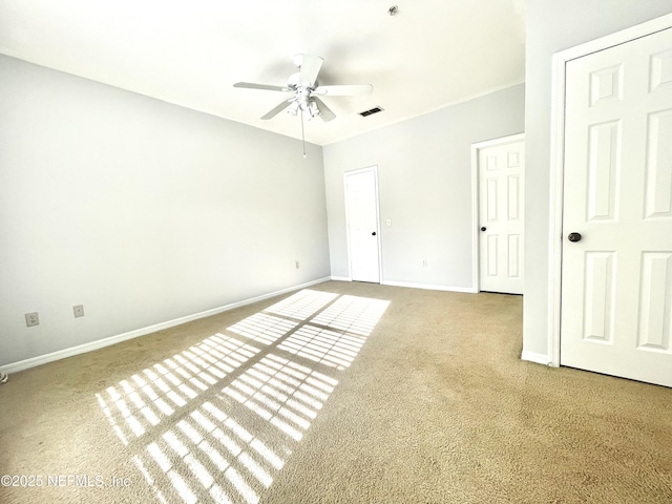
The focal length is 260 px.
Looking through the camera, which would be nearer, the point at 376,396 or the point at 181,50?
the point at 376,396

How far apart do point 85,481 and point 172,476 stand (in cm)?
41

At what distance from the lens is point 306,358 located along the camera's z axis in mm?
2250

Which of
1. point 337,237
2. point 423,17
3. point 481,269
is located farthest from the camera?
point 337,237

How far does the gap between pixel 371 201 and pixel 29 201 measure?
13.7ft

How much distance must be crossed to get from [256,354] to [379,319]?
4.60 feet

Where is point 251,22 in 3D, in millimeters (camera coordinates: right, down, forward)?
(-662, -1798, 2064)

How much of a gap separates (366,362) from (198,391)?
125cm

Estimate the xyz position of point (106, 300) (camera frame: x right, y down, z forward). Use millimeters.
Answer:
(-2391, 509, 2746)

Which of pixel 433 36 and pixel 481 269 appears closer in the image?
pixel 433 36

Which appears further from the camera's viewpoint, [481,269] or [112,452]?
[481,269]

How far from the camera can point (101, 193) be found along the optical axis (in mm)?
2713

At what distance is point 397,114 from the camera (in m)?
4.01

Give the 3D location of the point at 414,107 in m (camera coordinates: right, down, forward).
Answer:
(1.13, -2.08, 3.79)

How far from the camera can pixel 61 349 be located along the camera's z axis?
2506mm

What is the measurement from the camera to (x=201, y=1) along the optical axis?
184cm

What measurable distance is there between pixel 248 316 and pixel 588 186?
138 inches

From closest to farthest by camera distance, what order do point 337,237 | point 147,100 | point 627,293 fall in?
point 627,293 → point 147,100 → point 337,237

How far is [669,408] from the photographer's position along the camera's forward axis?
4.62 feet

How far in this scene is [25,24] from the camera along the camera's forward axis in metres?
1.95

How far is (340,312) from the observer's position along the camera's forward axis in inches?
134

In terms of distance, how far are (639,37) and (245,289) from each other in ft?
14.3

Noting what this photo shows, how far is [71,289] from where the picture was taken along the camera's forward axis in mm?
2559
